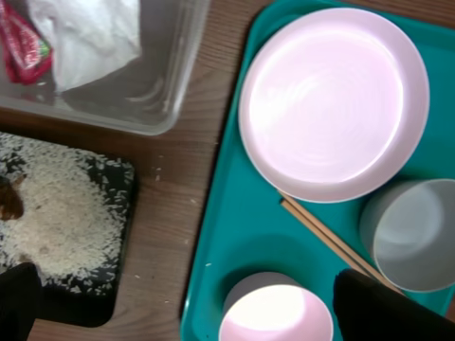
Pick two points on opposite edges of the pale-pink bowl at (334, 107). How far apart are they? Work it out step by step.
Physical size ≈ 19.4 cm
Edge pixels: (239, 105), (428, 105)
Size in pixels = 428 - 239 = 189 px
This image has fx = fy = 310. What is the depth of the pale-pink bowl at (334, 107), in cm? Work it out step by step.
Distance from the camera = focal length × physical size / size in pixels = 310 × 19.4 / 189 = 31.8 cm
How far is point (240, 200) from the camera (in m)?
0.337
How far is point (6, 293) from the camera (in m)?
0.077
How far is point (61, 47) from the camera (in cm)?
27.0
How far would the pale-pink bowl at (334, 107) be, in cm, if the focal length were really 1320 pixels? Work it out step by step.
Distance from the camera = focal length × physical size / size in pixels = 1320 × 19.4 / 189 = 135.5 cm
